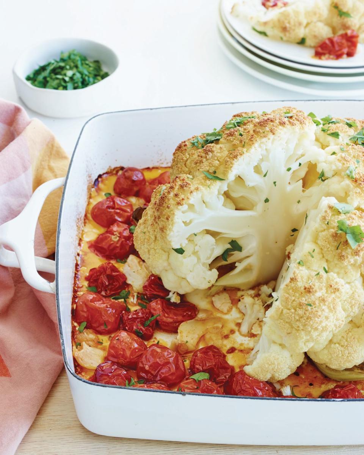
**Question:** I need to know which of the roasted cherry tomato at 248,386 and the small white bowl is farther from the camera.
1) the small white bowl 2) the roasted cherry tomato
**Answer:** 1

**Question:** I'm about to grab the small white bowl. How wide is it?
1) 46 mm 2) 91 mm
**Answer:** 2

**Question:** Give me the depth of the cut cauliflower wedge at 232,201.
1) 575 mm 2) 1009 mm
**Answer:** 1

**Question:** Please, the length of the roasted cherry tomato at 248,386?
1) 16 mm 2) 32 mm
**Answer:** 2

